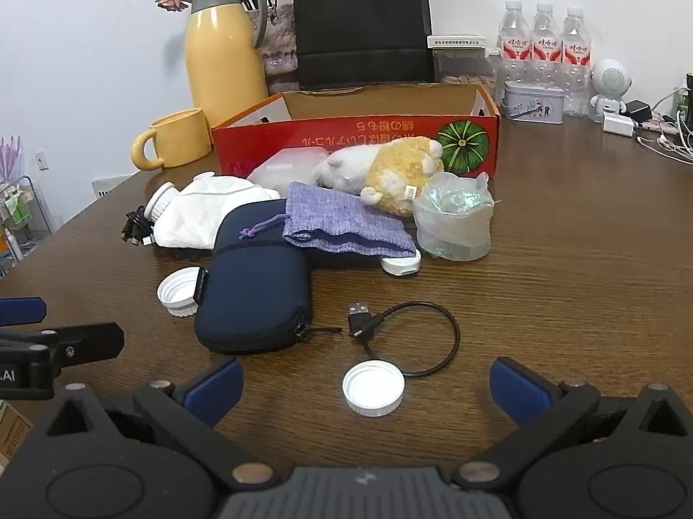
The smaller white cap at (373, 386) has a width of 3.0 cm.
A string stretched from the smaller white cap at (373, 386) to the red cardboard box at (460, 116) would measure 28.5 cm.
When the plush toy at (405, 163) and the red cardboard box at (460, 116) are compared by distance to the camera, the closer is the plush toy.
